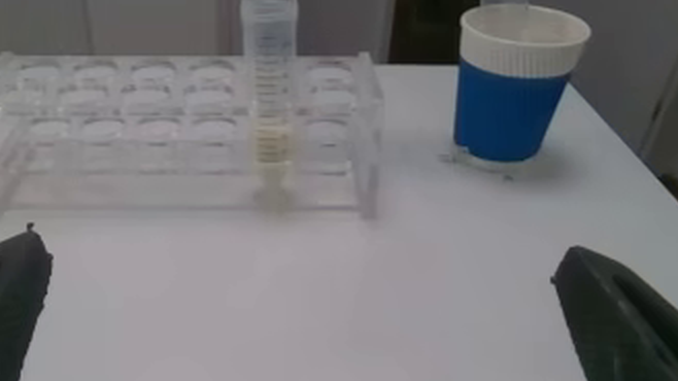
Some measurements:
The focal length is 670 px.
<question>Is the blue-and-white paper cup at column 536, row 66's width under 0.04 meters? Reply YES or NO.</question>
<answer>NO</answer>
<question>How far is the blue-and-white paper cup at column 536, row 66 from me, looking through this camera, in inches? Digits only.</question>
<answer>15.8</answer>
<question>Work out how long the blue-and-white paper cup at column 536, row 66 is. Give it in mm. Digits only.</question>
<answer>100</answer>
